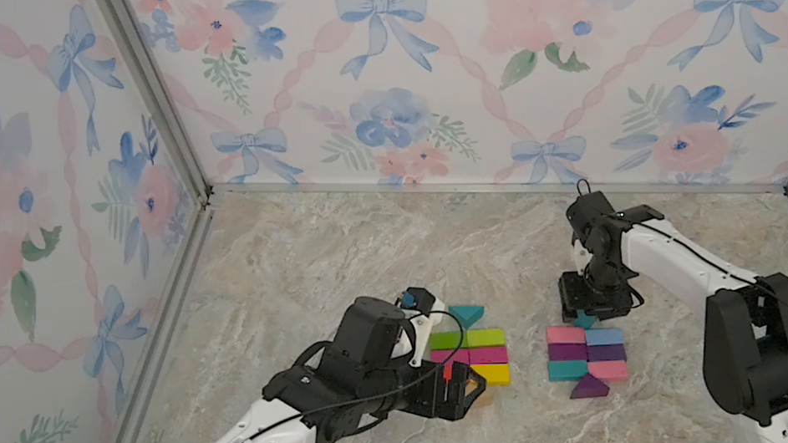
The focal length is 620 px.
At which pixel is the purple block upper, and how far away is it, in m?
(559, 351), 0.998 m
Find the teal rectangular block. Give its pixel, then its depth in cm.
(558, 370), 98.6 cm
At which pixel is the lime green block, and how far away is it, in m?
(479, 338), 1.015 m
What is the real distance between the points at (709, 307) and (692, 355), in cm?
42.0
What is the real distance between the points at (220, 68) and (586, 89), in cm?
63.3
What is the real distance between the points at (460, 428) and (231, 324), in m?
0.422
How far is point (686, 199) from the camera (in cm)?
122.3
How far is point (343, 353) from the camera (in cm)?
63.8
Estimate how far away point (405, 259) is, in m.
1.125
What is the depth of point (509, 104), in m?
1.126
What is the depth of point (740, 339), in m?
0.610
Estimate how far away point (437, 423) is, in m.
0.929
